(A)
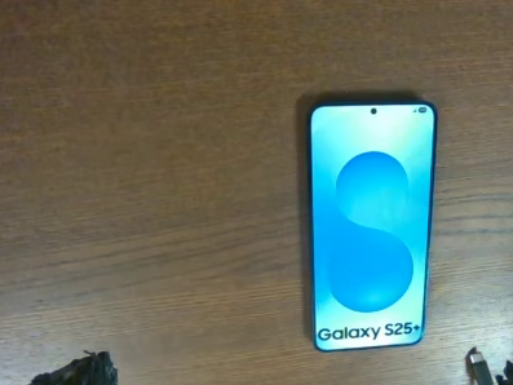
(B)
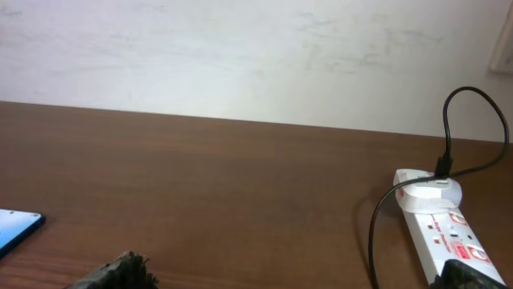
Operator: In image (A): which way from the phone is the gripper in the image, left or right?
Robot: left
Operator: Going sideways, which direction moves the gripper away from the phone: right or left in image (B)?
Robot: right
